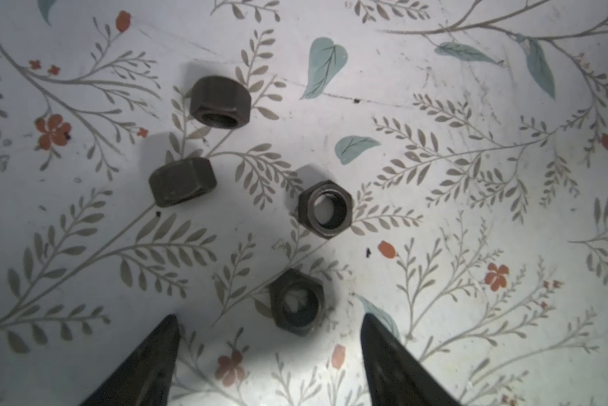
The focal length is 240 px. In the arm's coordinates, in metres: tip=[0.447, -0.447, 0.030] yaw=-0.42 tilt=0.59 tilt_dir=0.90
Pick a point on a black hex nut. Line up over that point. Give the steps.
Black hex nut: at (328, 229)
Going straight down, the gripper lands at: (263, 319)
Gap right in the image ~ 0.025 m
Gap up in the image ~ 0.035 m
Image right, in the arm's axes = (cos(yaw), sin(yaw)) = (cos(-0.42), sin(-0.42)) = (0.913, -0.408)
Image up, in the arm's axes = (-sin(yaw), cos(yaw)) = (0.408, 0.913)
Move = gap right * image right + gap up * image up = 0.025 * (0.913, -0.408) + 0.035 * (0.408, 0.913) = (0.037, 0.022) m
Target = tip + move = (0.447, -0.447) + (0.037, 0.022) = (0.484, -0.425) m
Distance to move = sqrt(0.037**2 + 0.022**2) = 0.043 m
Already lined up (within 0.02 m)? 0.043 >= 0.02, so no
